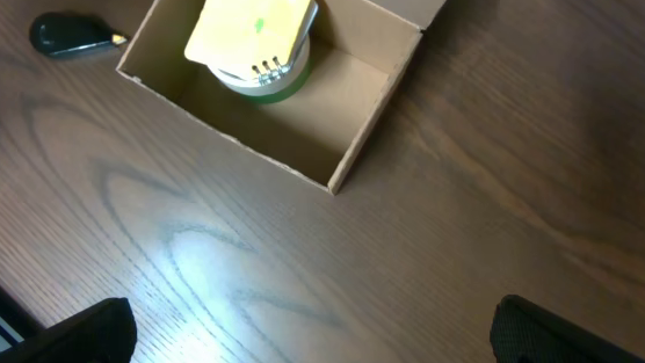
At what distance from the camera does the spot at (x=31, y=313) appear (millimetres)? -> 375 millimetres.
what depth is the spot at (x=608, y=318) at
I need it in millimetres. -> 345 millimetres.
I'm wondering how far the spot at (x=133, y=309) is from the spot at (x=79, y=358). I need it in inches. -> 13.4 inches.
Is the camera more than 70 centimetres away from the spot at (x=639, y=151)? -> No.
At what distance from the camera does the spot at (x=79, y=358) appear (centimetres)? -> 7.3 centimetres.
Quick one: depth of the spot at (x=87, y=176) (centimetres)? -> 38.1 centimetres.
